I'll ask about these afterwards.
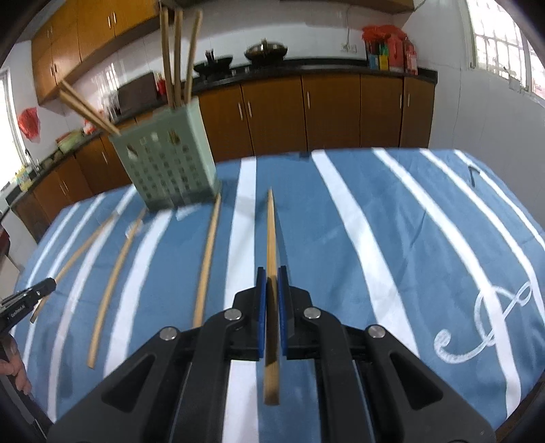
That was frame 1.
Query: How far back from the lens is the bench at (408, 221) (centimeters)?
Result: 22.1 cm.
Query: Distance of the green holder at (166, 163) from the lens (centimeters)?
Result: 25.6 cm.
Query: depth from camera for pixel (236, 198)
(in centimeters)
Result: 30.1 cm.
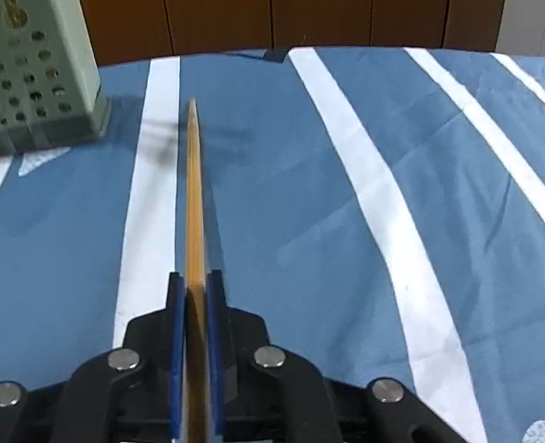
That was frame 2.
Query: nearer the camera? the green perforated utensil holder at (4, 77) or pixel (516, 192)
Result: The green perforated utensil holder at (4, 77).
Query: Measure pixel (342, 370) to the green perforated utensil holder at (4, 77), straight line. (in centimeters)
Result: 26.6 cm.
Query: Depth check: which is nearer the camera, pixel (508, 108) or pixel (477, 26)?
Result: Pixel (508, 108).
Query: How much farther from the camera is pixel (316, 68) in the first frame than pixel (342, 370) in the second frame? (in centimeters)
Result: 89.1 cm.
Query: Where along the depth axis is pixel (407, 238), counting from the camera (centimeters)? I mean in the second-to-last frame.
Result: 20.3 cm.
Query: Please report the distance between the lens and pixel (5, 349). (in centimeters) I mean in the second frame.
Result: 14.8 cm.
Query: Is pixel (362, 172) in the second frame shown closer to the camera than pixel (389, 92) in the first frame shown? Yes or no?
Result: Yes.
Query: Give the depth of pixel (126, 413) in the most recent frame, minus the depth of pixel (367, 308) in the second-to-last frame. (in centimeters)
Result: -9.1 cm.
